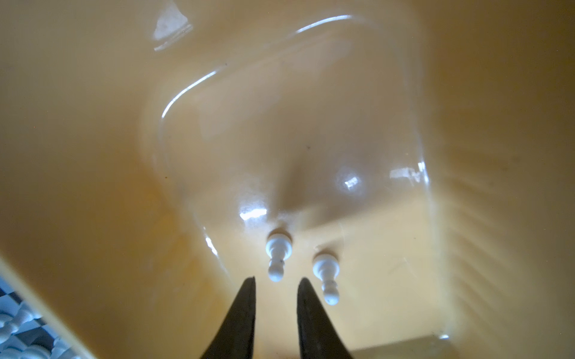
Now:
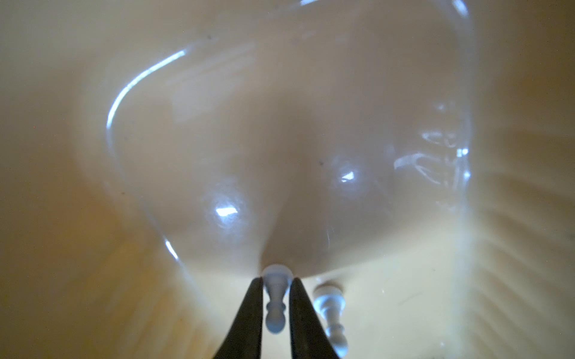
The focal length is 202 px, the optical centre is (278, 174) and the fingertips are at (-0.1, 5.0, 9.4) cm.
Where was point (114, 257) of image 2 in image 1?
[159, 223]
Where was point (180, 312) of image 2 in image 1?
[204, 274]
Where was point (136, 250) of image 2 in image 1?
[173, 220]
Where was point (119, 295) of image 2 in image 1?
[156, 256]
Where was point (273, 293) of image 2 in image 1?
[277, 253]
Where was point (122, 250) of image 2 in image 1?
[164, 218]
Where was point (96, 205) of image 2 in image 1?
[149, 184]
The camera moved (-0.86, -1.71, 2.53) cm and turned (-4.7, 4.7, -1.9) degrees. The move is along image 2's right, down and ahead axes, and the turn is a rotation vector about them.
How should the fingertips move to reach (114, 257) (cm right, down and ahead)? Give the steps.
Same point in image 1: (159, 223)
Lens distortion: small
Without the rotation = (159, 223) rotated by (4.7, -4.7, 1.9) degrees = (136, 204)
Parallax in y = 204 - 257 = -53 px
Pixels from centre = 204 - 174 = 30 px
Depth = (focal length · move down - pixels from centre · move ahead) / parallax = (202 · (-1.71) - 30 · 2.53) / (-53) = (-345.42 - 75.9) / (-53) = -421.32 / (-53) = 7.9 cm
Right of the camera ≈ -6.4 cm
Down from the camera ≈ 3.1 cm
Offset = (right, down, depth) - fingertips = (-6.4, 3.1, 7.9) - (-0.1, 5.0, 9.4) = (-6.3, -1.9, -1.5) cm
Between the fingers? no
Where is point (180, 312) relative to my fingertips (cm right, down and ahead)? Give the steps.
Same point in image 1: (204, 274)
Lens distortion: small
Without the rotation = (204, 274) rotated by (4.7, -4.7, 1.9) degrees = (185, 254)
Parallax in y = 254 - 312 = -58 px
Pixels from centre = 254 - 174 = 80 px
Depth = (focal length · move down - pixels from centre · move ahead) / parallax = (202 · (-1.71) - 80 · 2.53) / (-58) = (-345.42 - 202.4) / (-58) = -547.82 / (-58) = 9.4 cm
Right of the camera ≈ -4.6 cm
Down from the camera ≈ 6.0 cm
Offset = (right, down, depth) - fingertips = (-4.6, 6.0, 9.4) - (-0.1, 5.0, 9.4) = (-4.5, 1.0, 0.0) cm
Between the fingers? maybe
